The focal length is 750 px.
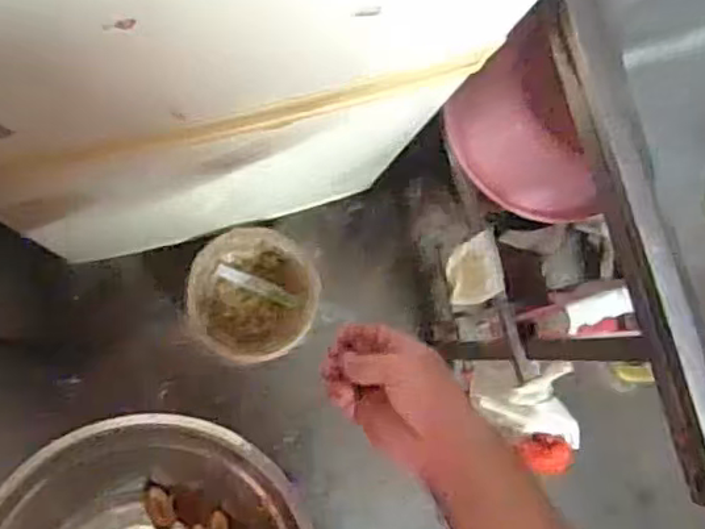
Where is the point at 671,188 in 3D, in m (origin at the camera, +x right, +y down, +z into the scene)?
(0.446, -0.106, 1.055)

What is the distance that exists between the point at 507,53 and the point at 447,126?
118mm

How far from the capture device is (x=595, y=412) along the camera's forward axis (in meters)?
1.51

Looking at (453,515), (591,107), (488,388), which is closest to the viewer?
(453,515)

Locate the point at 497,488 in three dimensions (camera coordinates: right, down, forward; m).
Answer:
(0.093, 0.144, 0.482)

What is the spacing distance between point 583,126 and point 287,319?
0.79m

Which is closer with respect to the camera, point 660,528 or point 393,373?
point 393,373

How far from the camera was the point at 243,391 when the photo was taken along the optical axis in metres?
1.34

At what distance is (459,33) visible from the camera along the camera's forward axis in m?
0.64

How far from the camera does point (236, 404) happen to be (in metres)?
1.34

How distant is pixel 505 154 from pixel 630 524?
3.059 feet

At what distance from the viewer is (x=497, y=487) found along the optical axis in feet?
1.58

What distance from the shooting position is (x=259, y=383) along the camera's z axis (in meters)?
1.34

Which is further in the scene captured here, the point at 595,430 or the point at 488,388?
the point at 595,430

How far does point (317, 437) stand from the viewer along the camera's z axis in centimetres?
135.1

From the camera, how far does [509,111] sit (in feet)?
2.96

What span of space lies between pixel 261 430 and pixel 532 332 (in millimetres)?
567

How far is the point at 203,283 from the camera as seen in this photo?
1318 mm

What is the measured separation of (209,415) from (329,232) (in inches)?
15.44

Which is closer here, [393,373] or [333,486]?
[393,373]

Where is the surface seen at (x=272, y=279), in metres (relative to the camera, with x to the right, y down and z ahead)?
(-0.145, 0.028, 1.376)

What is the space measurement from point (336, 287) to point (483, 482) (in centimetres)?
93.6

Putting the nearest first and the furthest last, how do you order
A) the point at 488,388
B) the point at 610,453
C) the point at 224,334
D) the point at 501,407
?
the point at 501,407 → the point at 488,388 → the point at 224,334 → the point at 610,453
